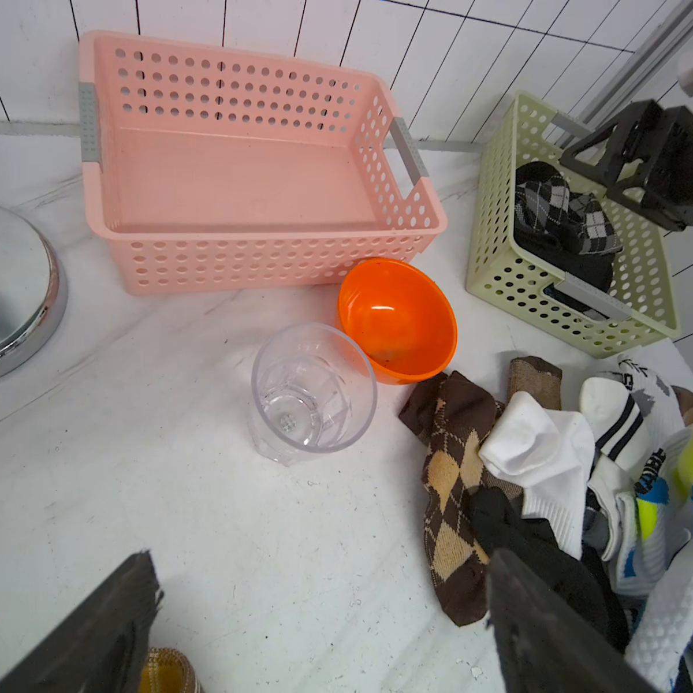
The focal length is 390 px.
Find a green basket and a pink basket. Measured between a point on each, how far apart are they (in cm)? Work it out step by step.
Green basket: pixel (509, 275), depth ≈ 40.3 cm
Pink basket: pixel (239, 186), depth ≈ 40.4 cm
Gap in the image plane ≈ 29.2 cm
Depth gap = 40.4 − 40.3 = 0.1 cm
Total distance = √(gap in the image plane² + depth gap²) = √(29.2² + 0.1²) = 29.2 cm
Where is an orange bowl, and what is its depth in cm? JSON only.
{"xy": [398, 319], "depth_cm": 37.4}
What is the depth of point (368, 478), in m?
0.323
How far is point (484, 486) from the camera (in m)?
0.327
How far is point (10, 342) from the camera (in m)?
0.269
